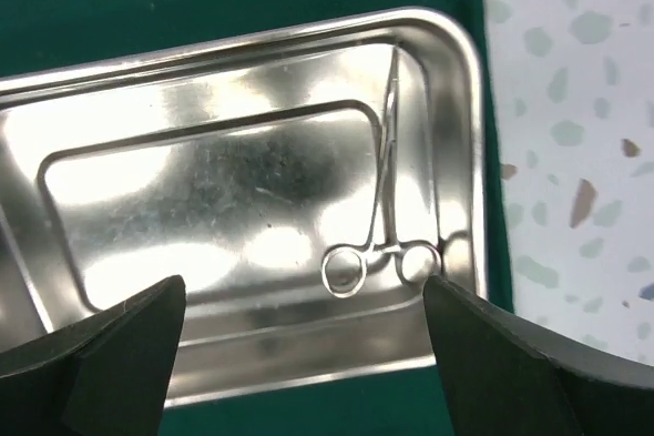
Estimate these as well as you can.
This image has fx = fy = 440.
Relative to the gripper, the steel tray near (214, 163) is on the left.
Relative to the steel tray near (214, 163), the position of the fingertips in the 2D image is lower.
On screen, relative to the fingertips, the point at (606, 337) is lower.
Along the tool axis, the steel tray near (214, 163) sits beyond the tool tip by 3.4 in.
